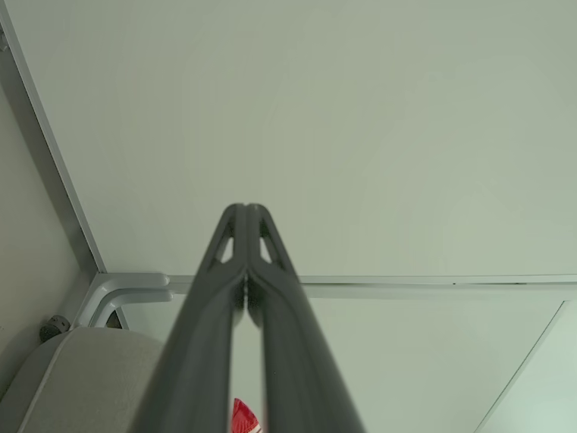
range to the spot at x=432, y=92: 64.5 cm
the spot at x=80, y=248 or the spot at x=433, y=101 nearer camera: The spot at x=433, y=101
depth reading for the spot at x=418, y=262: 90.8 cm
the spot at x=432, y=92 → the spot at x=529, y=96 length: 16.1 cm
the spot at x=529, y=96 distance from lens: 65.5 cm
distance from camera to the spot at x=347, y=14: 55.9 cm
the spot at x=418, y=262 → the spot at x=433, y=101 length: 39.6 cm
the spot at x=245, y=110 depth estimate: 64.6 cm
